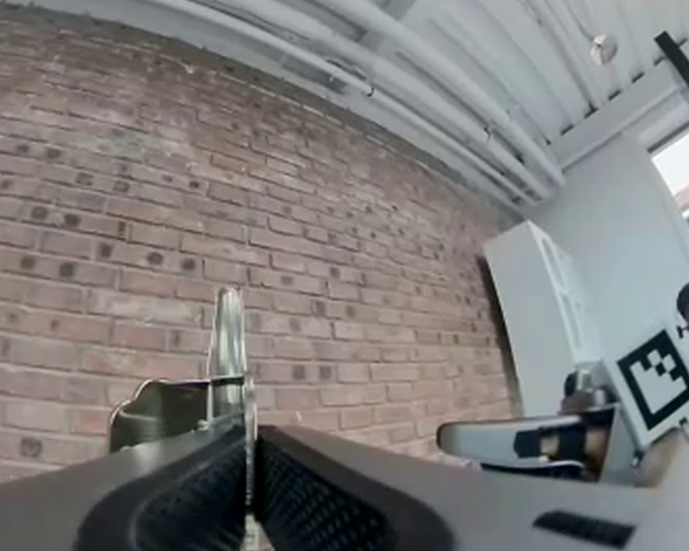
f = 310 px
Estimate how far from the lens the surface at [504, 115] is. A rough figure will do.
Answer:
Around 156 cm.
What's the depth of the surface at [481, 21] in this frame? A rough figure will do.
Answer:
Around 142 cm.
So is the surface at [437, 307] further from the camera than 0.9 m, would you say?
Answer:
Yes.
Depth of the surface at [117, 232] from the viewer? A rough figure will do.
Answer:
Around 56 cm.
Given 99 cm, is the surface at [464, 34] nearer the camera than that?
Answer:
No.
